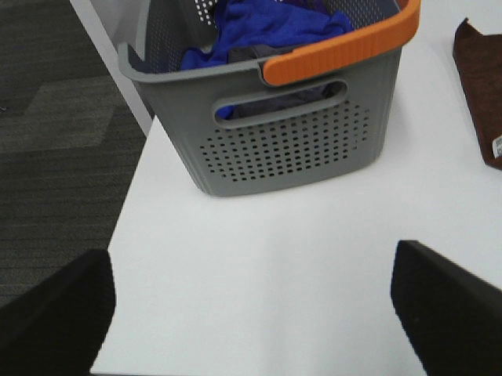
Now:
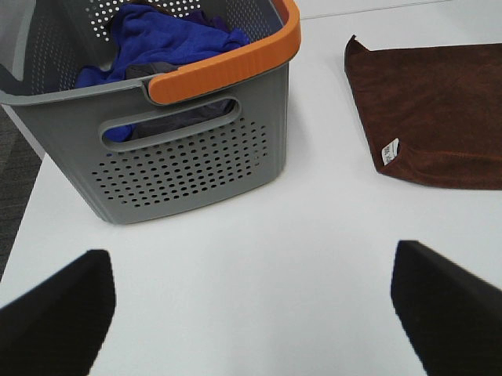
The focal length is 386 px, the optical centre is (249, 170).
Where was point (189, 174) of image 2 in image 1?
[287, 153]
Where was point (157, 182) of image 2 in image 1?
[256, 160]
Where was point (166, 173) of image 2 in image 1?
[266, 151]
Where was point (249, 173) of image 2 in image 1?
[345, 156]
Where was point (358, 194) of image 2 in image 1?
[462, 187]
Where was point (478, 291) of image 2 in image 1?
on the gripper
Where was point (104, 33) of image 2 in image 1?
[207, 17]
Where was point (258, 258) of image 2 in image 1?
[350, 242]
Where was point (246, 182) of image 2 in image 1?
[341, 166]
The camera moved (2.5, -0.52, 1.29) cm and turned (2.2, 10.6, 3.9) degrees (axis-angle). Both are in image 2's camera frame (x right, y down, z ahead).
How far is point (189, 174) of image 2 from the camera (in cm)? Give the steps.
In image 1: (287, 153)
Lens distortion: small
Corrected for the turn = (287, 153) rotated by (-2.2, -10.6, -3.9) degrees = (215, 168)
Disparity in x = 215 - 189 = 26 px
Pixels from centre = 215 - 249 = -34 px
Depth = (focal length · move right - pixels from centre · move ahead) / disparity = (386 · 2.5 - (-34) · 1.29) / 26 = (965 - (-43.86)) / 26 = 1008.86 / 26 = 38.8 cm
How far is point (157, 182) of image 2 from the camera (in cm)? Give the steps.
In image 1: (256, 160)
Lens distortion: small
Corrected for the turn = (256, 160) rotated by (-2.2, -10.6, -3.9) degrees = (184, 177)
Disparity in x = 184 - 157 = 27 px
Pixels from centre = 184 - 249 = -65 px
Depth = (focal length · move right - pixels from centre · move ahead) / disparity = (386 · 2.5 - (-65) · 1.29) / 27 = (965 - (-83.85)) / 27 = 1048.85 / 27 = 38.8 cm
